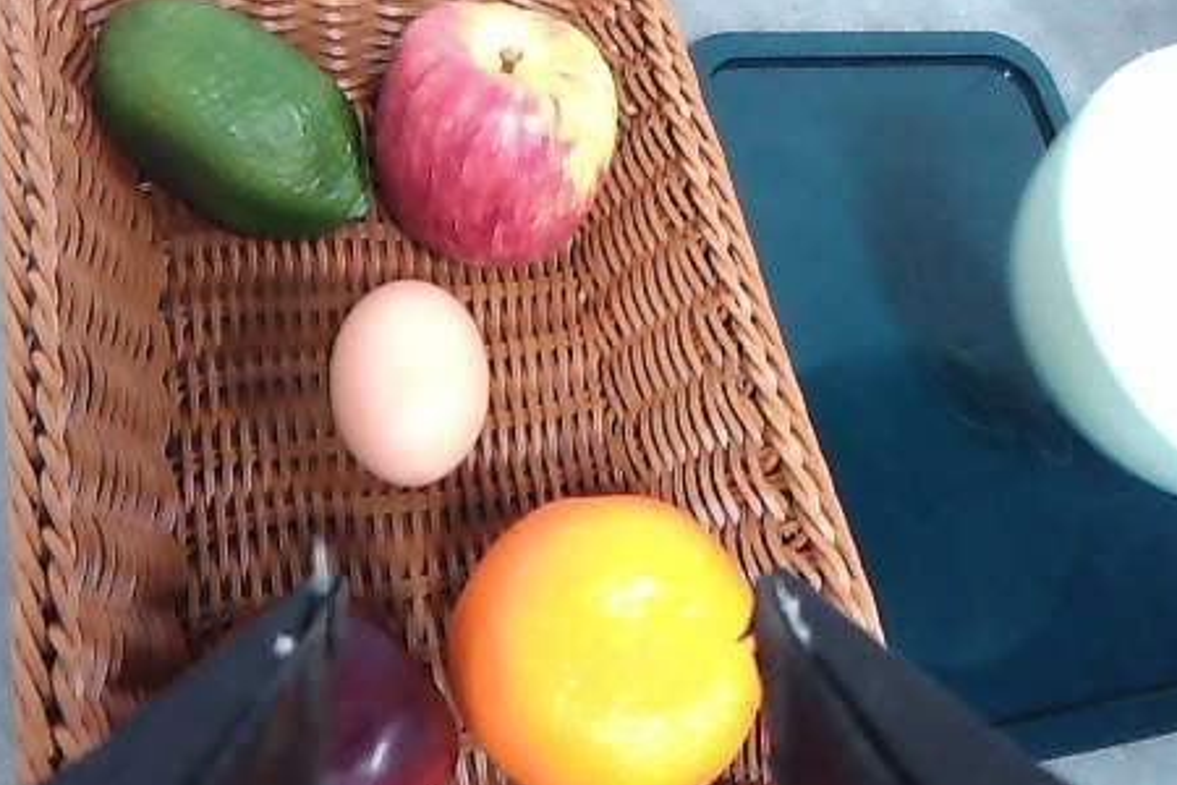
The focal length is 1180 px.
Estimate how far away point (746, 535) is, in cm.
32.2
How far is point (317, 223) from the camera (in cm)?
34.4
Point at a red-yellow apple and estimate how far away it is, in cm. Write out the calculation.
Position in the image: (495, 100)
Edges: (462, 256), (525, 7)
Size in the image = √((525 - 462)² + (256 - 7)²) = 257 px
True size ≈ 7.5 cm
Distance from the camera = focal length × true size / size in the image = 1180 × 7.5 / 257 = 34.4 cm
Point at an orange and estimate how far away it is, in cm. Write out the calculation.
Position in the image: (608, 684)
Edges: (496, 542), (721, 768)
Size in the image = √((721 - 496)² + (768 - 542)²) = 319 px
True size ≈ 7.4 cm
Distance from the camera = focal length × true size / size in the image = 1180 × 7.4 / 319 = 27.4 cm
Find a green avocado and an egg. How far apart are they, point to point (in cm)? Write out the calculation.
Green avocado: pixel (205, 95), depth ≈ 32.0 cm
Egg: pixel (409, 362), depth ≈ 31.4 cm
Offset in the image plane ≈ 9.0 cm
Depth offset = 32.0 - 31.4 = 0.6 cm
Distance = √(offset in the image plane² + depth offset²) = √(9.0² + 0.6²) = 9.0 cm
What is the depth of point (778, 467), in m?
0.319
